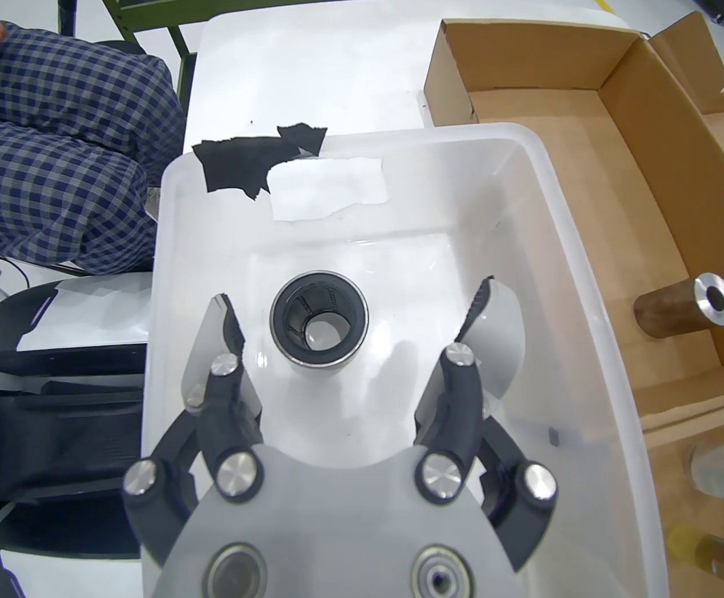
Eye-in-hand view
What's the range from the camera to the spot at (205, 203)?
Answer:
Maybe 152 millimeters.
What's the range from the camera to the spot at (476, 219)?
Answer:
Maybe 196 millimeters.
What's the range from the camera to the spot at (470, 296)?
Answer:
Maybe 215 millimeters.
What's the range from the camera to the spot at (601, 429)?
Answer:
Maybe 114 millimeters.
